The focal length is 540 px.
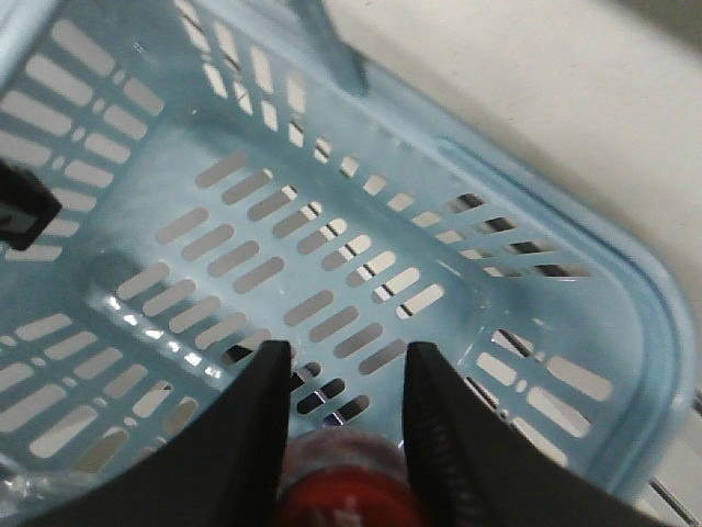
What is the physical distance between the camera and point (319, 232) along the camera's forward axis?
355mm

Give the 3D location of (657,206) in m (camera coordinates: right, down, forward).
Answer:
(0.147, -0.018, 0.263)

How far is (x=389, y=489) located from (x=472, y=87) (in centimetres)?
25.9

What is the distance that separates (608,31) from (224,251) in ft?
0.858

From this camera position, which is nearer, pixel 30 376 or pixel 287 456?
pixel 287 456

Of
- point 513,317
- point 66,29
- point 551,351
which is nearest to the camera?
point 66,29

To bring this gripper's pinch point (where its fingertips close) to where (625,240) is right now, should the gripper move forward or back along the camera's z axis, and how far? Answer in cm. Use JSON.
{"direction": "forward", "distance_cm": 5.3}

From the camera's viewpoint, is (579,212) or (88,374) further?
(88,374)

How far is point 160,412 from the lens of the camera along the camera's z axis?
1.099 ft

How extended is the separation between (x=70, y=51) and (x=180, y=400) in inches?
8.33

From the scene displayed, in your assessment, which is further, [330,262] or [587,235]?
[330,262]

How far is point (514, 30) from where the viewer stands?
31.2 cm

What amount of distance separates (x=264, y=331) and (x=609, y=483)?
0.719 feet

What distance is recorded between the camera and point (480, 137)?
0.175 m

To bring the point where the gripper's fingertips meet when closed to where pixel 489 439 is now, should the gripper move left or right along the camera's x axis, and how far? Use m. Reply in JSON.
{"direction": "right", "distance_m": 0.020}

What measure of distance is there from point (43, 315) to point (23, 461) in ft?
0.297

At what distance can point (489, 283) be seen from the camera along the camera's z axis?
331 mm

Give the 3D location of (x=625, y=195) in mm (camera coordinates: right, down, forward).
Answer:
(134, -24, 268)

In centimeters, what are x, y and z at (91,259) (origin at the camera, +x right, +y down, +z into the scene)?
(-16.8, 1.0, 35.1)

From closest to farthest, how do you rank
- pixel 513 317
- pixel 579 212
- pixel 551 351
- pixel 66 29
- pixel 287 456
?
1. pixel 287 456
2. pixel 579 212
3. pixel 66 29
4. pixel 551 351
5. pixel 513 317

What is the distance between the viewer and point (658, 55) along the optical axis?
28.9 cm

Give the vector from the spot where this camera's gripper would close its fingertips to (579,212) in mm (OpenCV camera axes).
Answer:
(73, -40, 53)

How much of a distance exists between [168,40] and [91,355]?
0.192 meters

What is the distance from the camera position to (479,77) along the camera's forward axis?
307 millimetres

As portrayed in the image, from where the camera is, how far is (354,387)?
349mm

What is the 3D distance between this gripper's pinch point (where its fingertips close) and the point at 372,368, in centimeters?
23.7

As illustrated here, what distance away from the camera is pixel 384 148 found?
0.231 m
